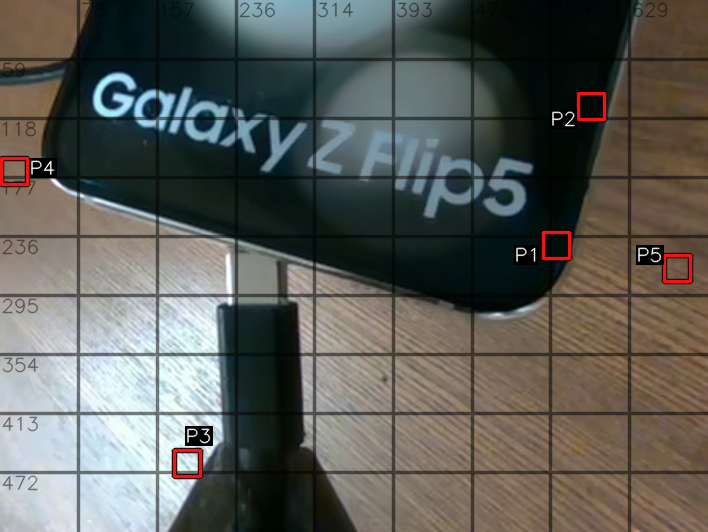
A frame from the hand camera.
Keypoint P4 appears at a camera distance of 354 millimeters.
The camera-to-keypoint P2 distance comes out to 77 millimeters.
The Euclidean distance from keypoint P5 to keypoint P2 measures 107 millimeters.
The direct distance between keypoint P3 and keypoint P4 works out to 211 millimeters.
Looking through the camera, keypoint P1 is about 75 millimeters away.
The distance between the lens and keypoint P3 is 259 millimeters.
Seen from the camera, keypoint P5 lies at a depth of 169 millimeters.
